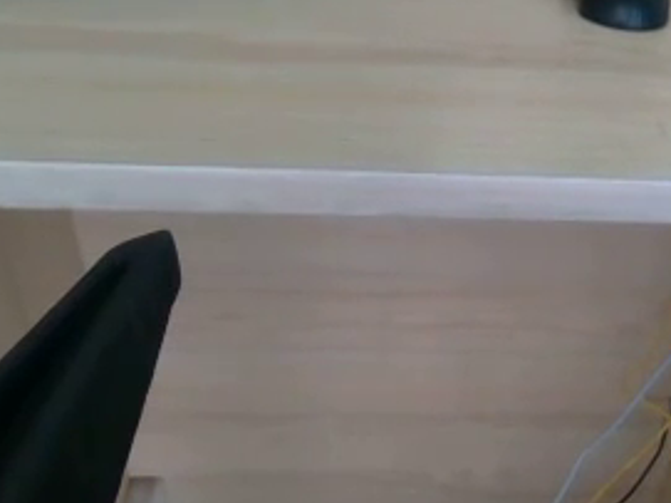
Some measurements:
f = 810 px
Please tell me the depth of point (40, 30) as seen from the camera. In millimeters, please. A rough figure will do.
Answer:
407
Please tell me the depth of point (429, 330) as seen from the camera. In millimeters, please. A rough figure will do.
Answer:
934
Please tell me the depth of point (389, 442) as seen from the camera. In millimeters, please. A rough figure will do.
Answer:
1054
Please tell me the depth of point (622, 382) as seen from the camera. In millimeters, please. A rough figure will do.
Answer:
970
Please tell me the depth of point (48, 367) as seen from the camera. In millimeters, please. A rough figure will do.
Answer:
104
